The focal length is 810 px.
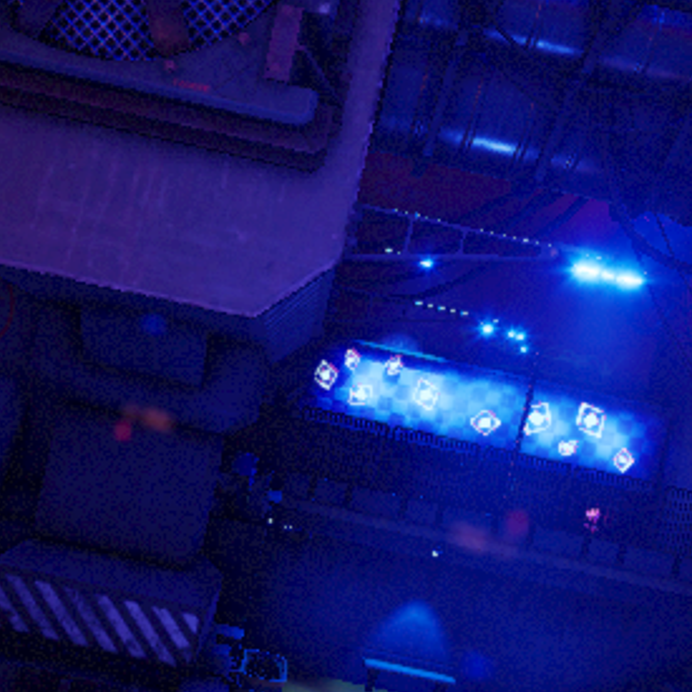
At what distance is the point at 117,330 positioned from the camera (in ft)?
33.3

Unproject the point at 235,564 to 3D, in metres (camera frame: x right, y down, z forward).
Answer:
(-2.14, 4.21, 14.75)

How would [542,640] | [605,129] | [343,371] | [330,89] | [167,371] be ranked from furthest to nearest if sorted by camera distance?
[343,371] → [542,640] → [167,371] → [605,129] → [330,89]

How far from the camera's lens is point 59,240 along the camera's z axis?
7962 mm

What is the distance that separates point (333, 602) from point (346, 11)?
54.0ft

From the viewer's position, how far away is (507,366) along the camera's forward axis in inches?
1151

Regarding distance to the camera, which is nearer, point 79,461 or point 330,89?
point 330,89

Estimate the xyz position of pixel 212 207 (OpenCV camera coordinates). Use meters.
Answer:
(-1.34, -1.29, 8.11)

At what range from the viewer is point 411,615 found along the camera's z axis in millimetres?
20932

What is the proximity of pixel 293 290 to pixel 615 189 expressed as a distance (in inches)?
191

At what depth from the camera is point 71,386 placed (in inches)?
414

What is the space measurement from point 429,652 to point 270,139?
16994 mm

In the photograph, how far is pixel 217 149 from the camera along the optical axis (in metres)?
7.88

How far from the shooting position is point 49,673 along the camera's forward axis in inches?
370

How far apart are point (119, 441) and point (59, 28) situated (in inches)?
200

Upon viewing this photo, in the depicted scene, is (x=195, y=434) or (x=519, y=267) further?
(x=519, y=267)

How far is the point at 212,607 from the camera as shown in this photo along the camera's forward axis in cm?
1168

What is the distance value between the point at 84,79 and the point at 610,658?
19.9m

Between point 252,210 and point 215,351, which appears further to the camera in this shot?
point 215,351

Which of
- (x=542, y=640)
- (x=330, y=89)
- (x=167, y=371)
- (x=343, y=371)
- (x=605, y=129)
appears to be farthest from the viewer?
(x=343, y=371)

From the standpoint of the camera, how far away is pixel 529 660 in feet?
68.9

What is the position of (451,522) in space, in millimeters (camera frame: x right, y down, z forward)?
(2774, 4834, 21375)

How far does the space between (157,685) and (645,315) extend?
24.3 m
